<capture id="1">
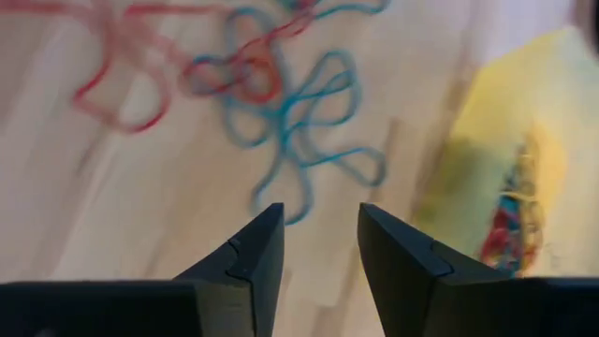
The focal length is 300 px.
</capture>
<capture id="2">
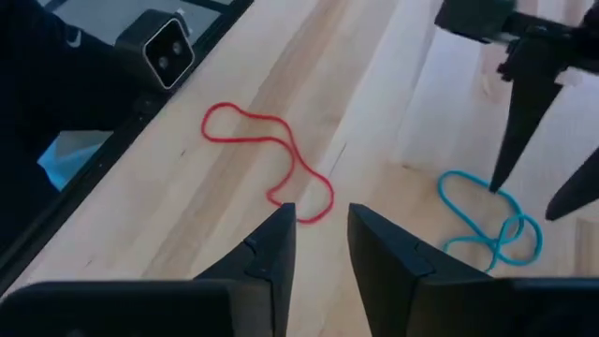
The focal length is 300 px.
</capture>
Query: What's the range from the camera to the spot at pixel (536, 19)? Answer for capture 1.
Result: About 32.4 centimeters.
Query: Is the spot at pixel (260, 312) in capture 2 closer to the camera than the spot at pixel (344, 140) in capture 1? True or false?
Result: True.
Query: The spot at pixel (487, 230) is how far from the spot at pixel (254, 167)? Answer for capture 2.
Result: About 16.7 centimeters.
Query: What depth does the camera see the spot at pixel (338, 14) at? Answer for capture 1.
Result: About 22.8 centimeters.
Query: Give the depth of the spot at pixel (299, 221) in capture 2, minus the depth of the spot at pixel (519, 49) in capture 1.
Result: -4.5 centimeters.
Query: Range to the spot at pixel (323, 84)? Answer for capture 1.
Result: About 22.3 centimeters.
